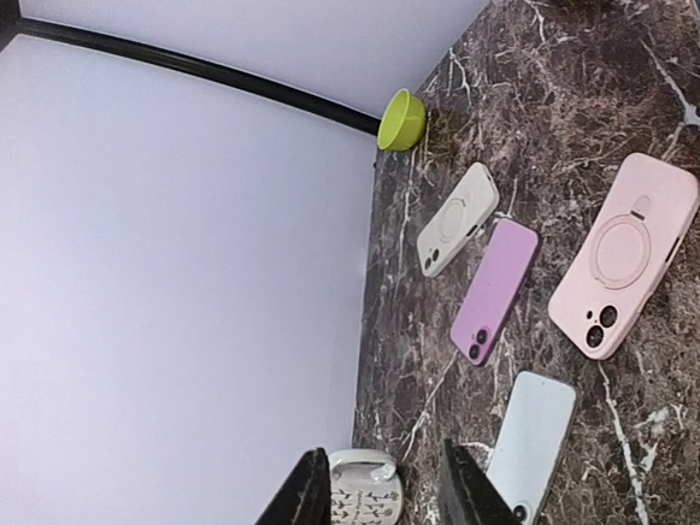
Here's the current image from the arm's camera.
**how far away is the phone case seen at column 472, row 200 from the camera in this shot
Answer in cm.**
About 46.9cm

**The phone case seen at column 472, row 200 sits on which side of the fingers, left or right?**
Right

